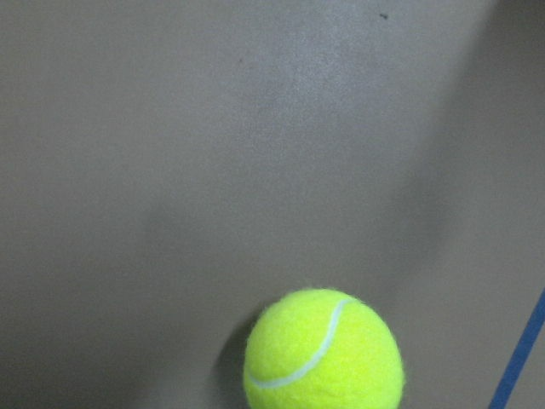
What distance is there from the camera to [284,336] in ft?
0.522

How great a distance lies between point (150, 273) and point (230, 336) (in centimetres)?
5.2

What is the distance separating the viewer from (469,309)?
22.8cm

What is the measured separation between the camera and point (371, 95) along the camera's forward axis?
0.729ft

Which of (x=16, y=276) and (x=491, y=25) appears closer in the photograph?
(x=16, y=276)

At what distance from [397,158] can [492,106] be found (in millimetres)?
71

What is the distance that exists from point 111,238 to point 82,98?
7.0 cm

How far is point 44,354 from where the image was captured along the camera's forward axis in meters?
0.185

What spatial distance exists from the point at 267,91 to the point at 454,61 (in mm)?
115

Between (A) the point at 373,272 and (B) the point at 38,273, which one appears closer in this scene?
(B) the point at 38,273

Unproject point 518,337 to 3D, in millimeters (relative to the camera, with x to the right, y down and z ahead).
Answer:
(145, 80, 233)

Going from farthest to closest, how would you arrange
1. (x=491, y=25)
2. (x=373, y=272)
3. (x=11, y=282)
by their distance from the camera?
1. (x=491, y=25)
2. (x=373, y=272)
3. (x=11, y=282)

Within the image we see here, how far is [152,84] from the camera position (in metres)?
0.200

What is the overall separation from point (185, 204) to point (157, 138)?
1.43 inches

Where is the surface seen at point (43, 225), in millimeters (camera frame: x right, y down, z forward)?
(-110, 11, 188)

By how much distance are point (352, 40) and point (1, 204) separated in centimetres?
19.9

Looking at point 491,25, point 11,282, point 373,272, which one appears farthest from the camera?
point 491,25

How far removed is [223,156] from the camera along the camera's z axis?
0.205 metres

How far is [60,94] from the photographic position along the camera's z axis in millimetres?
191

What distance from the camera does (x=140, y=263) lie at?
0.195 meters

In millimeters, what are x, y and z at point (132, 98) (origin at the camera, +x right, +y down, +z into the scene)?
(-71, -53, 198)

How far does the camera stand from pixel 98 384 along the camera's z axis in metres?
0.189

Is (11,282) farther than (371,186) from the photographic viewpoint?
No
